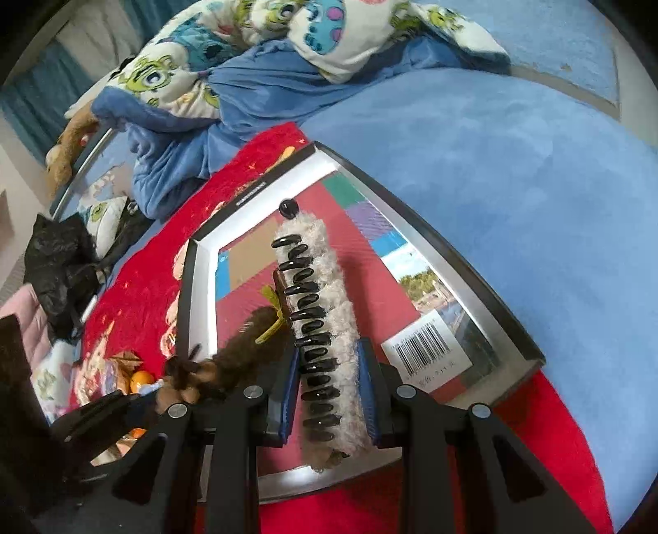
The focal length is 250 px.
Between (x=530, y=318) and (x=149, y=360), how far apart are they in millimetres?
408

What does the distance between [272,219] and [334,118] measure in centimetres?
31.9

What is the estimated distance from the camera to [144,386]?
0.208 meters

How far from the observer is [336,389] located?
9.8 cm

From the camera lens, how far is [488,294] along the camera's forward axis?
9.9cm

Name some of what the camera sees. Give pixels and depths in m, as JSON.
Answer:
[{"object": "white fluffy clip", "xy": [325, 321], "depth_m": 0.111}]

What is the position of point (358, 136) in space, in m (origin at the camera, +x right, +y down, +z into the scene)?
(0.048, -0.216, 0.340)

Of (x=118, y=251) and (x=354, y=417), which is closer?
(x=354, y=417)

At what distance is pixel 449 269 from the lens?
13.0cm

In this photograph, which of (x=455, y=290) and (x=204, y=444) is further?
(x=455, y=290)

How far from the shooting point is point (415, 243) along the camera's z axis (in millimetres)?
160

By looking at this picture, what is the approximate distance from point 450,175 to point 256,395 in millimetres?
240

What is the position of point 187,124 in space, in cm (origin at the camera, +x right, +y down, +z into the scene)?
(-39.5, -43.7, 53.4)

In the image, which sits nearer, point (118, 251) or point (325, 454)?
point (325, 454)

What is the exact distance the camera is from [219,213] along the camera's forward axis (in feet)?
0.989

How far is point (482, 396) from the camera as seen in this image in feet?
0.308

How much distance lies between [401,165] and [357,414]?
0.252 meters

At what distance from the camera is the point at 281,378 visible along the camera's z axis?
0.282ft
